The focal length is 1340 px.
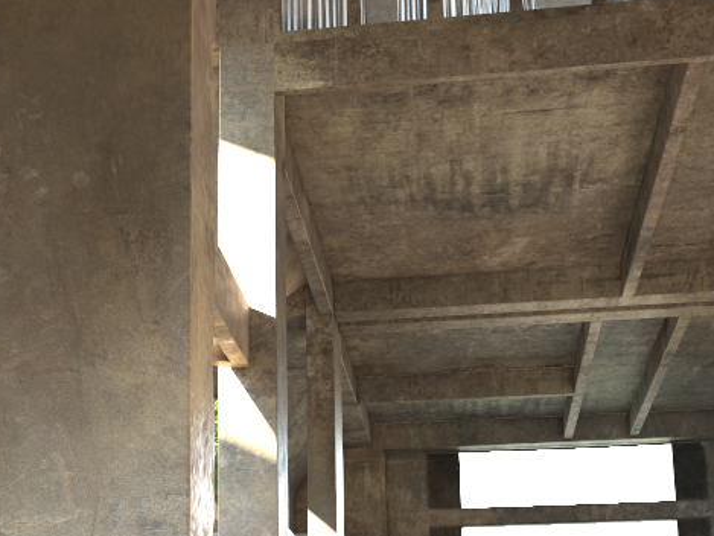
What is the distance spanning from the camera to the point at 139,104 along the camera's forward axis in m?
7.17

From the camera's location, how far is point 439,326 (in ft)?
73.7

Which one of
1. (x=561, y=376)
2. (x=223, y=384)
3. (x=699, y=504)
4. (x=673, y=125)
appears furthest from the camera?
(x=699, y=504)

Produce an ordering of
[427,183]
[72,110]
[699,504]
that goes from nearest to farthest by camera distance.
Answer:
[72,110] → [427,183] → [699,504]

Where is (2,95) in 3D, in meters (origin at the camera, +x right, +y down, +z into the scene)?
(-1.89, -0.91, 7.27)

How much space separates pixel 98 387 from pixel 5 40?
2050 millimetres

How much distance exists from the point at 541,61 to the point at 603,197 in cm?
483

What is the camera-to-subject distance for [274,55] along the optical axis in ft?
49.5

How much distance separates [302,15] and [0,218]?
9009 millimetres

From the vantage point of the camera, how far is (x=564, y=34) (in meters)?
14.8

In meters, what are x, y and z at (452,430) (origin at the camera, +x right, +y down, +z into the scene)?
(2.17, 3.65, 30.20)

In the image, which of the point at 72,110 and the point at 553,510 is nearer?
the point at 72,110

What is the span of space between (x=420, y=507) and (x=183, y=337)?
2393cm

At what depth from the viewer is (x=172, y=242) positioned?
6.87m

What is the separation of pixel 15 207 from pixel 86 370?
0.99 metres

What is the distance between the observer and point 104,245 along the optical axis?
6.90 metres

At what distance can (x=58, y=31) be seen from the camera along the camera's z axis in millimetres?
7377

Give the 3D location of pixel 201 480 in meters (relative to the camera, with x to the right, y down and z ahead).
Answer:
(-0.79, 1.07, 6.70)

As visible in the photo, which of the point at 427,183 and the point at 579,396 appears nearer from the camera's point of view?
the point at 427,183

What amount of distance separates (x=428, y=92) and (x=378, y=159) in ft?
5.86

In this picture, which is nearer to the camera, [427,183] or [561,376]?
[427,183]

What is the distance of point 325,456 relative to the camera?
68.5 feet

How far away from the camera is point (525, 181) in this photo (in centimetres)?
1864
